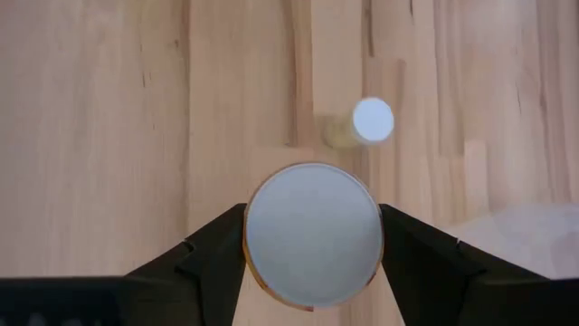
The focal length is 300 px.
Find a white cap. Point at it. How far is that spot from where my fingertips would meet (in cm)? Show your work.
Where the fingertips would meet: pixel (317, 215), depth ~ 10.9 cm
White cap: pixel (373, 119), depth ~ 17.2 cm
Forward = object depth - fingertip depth = 17.2 - 10.9 = 6.3 cm
Right of the fingertips ~ 3.9 cm
Down from the fingertips ~ -4.5 cm
Straight-line distance = sqrt(forward**2 + right**2 + down**2) = sqrt(6.3**2 + 3.9**2 + (-4.5)**2) = 8.7 cm
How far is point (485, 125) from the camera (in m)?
0.263
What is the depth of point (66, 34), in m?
0.198
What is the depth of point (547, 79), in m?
0.281
